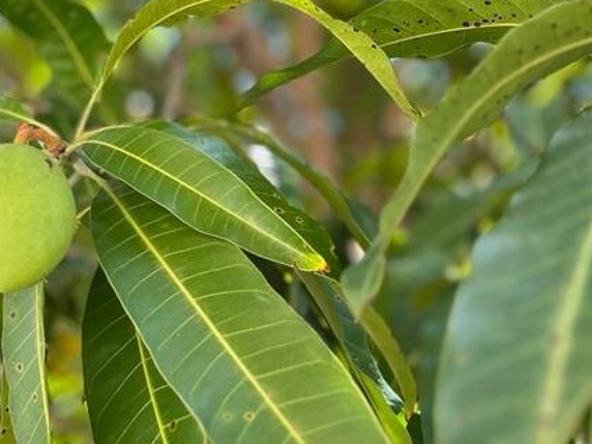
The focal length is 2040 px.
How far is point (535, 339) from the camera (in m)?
0.611
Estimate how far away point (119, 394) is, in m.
0.841
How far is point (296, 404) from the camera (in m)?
0.744
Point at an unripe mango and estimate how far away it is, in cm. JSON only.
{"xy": [16, 214], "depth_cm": 81.5}
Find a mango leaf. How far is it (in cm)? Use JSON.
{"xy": [296, 439], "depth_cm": 73.5}
